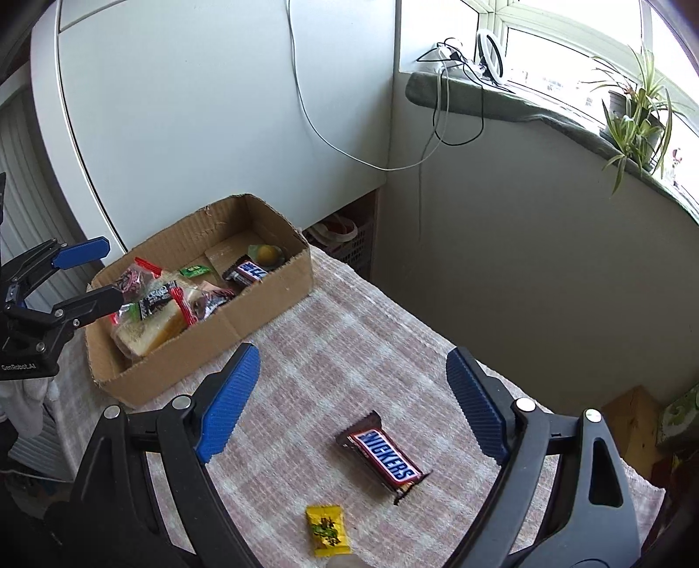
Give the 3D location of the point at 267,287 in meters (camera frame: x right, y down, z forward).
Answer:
(-0.074, 0.010, 0.232)

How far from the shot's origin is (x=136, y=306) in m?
0.214

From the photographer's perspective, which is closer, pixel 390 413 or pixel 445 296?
pixel 390 413

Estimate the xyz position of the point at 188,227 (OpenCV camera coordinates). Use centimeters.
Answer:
(-21.5, -6.4, 30.5)

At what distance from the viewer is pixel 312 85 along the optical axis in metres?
0.381

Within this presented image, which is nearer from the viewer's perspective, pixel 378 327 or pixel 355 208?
pixel 378 327

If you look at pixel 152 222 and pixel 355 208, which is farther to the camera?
pixel 355 208

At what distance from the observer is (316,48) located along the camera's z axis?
0.334 meters

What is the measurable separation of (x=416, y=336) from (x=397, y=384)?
0.180ft

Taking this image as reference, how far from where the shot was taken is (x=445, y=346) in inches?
9.87

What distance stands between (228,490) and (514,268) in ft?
2.124

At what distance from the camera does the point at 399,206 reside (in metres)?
0.713

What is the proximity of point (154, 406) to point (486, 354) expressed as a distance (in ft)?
2.735

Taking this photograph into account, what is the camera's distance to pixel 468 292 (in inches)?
26.91

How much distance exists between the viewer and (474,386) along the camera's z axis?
8.3cm

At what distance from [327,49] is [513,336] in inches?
31.37

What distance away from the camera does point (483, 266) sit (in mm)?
606

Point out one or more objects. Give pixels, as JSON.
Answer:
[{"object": "yellow sweet", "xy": [327, 530]}]
